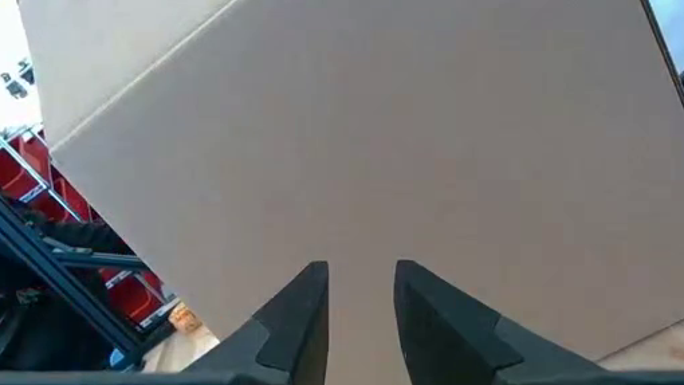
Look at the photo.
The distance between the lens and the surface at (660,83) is 19.1 cm.
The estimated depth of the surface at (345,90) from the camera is 18.2 cm.
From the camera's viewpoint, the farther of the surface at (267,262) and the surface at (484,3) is the surface at (267,262).
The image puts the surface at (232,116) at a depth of 18.1 cm.
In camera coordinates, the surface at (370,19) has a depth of 17.4 cm.
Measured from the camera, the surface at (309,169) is 19.0 cm away.
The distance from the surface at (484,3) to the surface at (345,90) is 6.4 cm.
